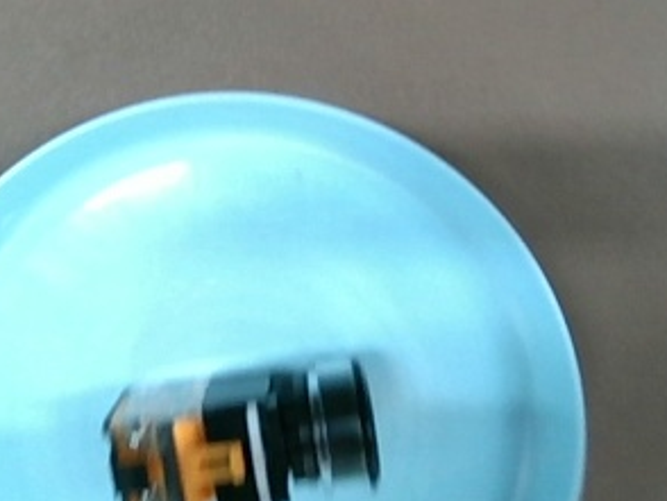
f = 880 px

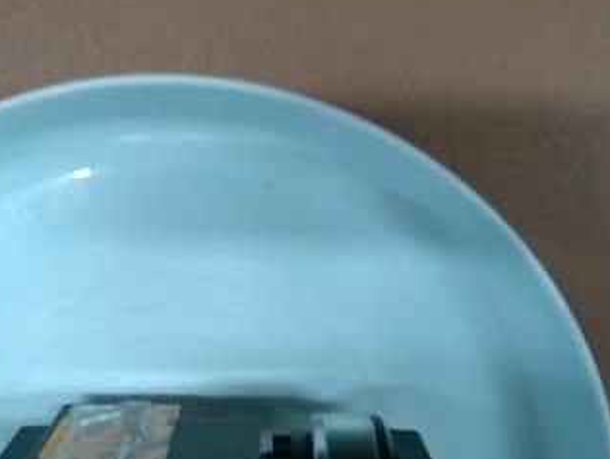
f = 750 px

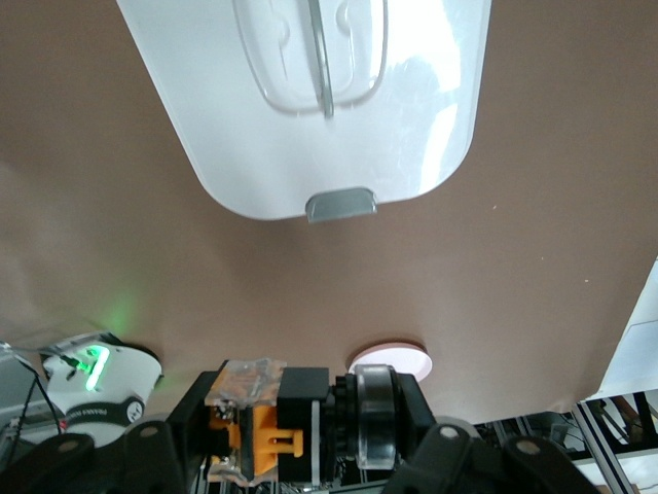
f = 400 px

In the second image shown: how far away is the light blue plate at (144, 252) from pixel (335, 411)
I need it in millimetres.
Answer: 55 millimetres
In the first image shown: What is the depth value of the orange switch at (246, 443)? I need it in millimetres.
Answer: 218 millimetres
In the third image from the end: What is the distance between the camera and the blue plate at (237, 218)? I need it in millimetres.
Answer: 237 millimetres
